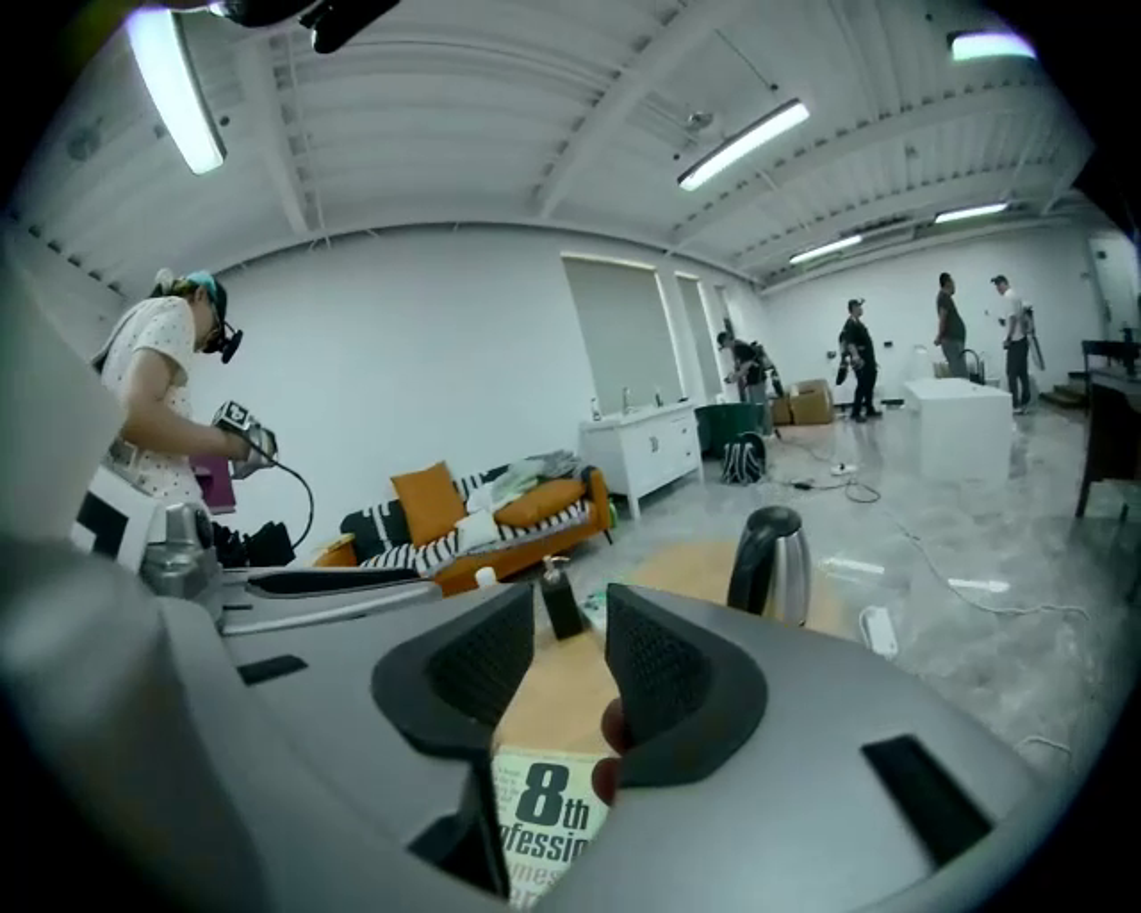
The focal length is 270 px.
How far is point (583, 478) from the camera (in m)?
1.630
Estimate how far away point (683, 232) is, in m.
2.512
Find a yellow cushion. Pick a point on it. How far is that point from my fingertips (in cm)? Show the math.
Where the fingertips would meet: at (550, 582), depth ≈ 10.7 cm
Yellow cushion: at (430, 500), depth ≈ 155.3 cm
Forward = object depth - fingertip depth = 155.3 - 10.7 = 144.6 cm
Right of the fingertips ≈ -83.9 cm
Down from the fingertips ≈ 22.5 cm
Distance = √(forward² + right² + down²) = √(144.6² + (-83.9)² + 22.5²) = 168.7 cm
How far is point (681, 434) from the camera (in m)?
2.270
